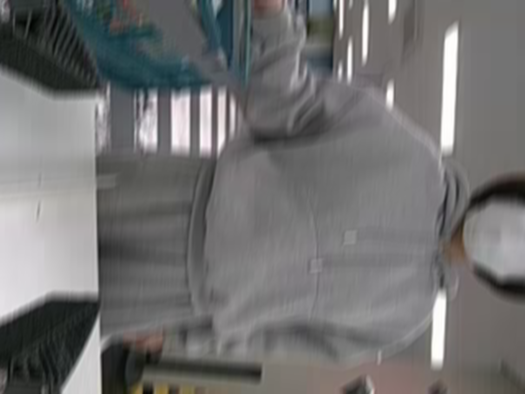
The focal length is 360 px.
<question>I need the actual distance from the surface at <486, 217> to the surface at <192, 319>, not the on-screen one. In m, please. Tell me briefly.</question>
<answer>Just about 0.552m.</answer>
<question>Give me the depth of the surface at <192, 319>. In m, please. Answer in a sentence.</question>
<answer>The surface at <192, 319> sits about 0.690m away.</answer>
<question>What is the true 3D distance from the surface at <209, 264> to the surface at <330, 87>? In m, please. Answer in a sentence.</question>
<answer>I get 0.408m.</answer>
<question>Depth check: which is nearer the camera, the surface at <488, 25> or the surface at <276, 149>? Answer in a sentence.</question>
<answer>Pretty sure it's the surface at <276, 149>.</answer>
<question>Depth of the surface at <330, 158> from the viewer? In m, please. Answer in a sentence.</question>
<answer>It's 0.655m away.</answer>
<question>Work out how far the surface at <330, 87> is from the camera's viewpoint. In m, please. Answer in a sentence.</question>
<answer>It's about 0.700m away.</answer>
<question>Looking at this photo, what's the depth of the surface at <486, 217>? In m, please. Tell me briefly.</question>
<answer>Maybe 0.615m.</answer>
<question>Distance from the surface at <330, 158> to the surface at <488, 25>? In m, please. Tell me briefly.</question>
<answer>About 3.435m.</answer>
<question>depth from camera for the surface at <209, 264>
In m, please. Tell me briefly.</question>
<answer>Depth: 0.596m.</answer>
